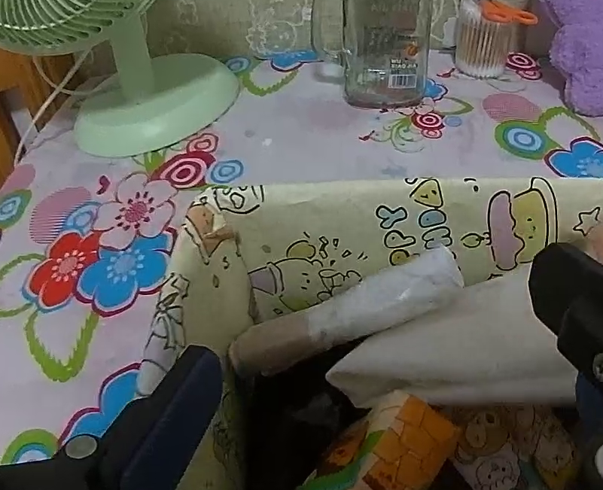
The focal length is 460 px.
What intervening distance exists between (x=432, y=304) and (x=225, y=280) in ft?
0.266

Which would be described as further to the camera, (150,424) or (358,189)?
(358,189)

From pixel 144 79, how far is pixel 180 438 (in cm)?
38.8

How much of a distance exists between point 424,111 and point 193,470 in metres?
0.351

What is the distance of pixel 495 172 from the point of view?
32.1cm

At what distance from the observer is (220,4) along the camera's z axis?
468mm

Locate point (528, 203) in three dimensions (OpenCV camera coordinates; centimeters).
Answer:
(8.9, -1.6, 16.7)

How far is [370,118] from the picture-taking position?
38.8cm

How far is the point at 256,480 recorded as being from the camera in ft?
0.544

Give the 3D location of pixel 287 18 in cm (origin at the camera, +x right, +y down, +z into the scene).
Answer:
(-2.5, -25.2, 47.8)

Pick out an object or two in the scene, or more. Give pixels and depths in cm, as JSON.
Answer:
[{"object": "white soft pack", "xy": [467, 351], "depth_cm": 13.7}, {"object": "cotton-swab cup", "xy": [482, 44], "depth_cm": 40.3}, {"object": "pale yellow cartoon-print fabric bin", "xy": [360, 215], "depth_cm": 17.5}, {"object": "rolled pale blue cloth", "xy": [383, 299], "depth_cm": 17.0}]

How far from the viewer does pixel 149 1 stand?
0.293 meters

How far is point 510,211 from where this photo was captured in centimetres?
17.0

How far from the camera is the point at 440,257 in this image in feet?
0.574

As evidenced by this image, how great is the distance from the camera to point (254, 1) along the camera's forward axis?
465 millimetres

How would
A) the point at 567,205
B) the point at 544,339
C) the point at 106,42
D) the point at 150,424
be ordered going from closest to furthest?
1. the point at 150,424
2. the point at 544,339
3. the point at 567,205
4. the point at 106,42

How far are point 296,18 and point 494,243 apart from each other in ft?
1.314

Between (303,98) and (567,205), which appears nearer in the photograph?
(567,205)
